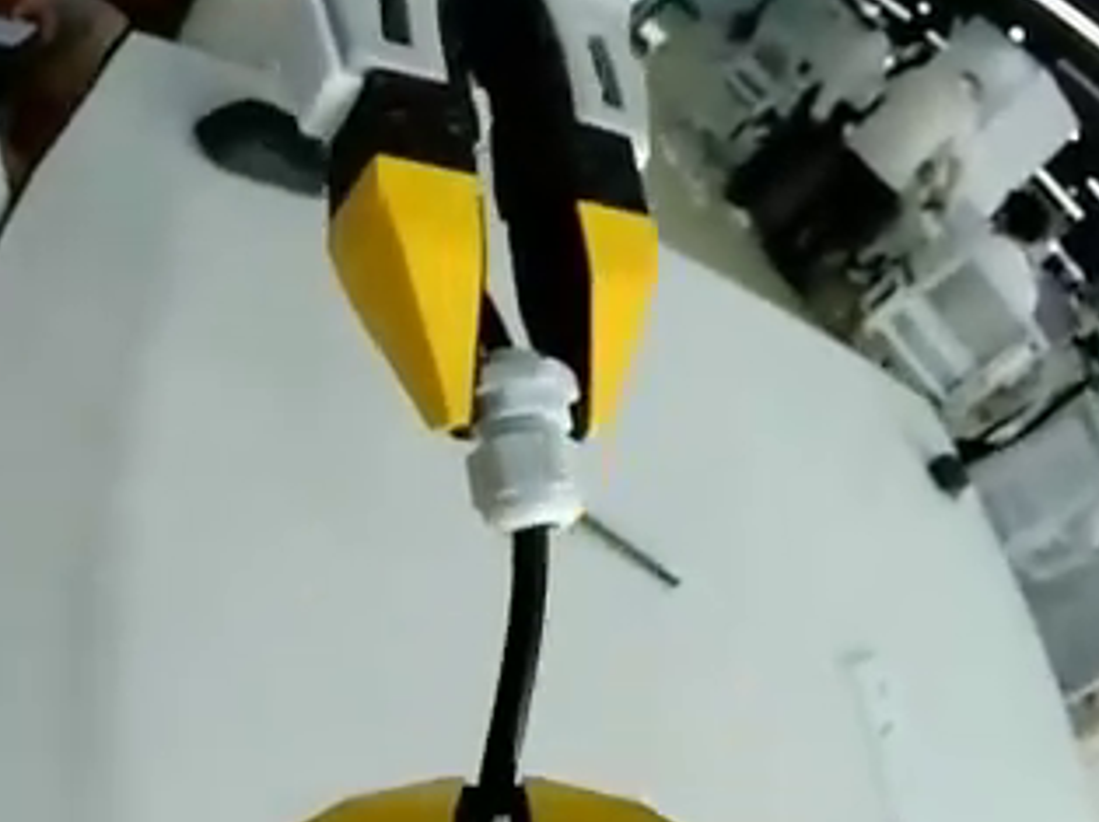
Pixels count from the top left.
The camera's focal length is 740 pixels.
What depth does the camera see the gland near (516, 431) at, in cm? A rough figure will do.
Looks like 12 cm.
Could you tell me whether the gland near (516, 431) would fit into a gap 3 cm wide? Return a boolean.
True
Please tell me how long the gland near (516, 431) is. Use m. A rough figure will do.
close to 0.03 m
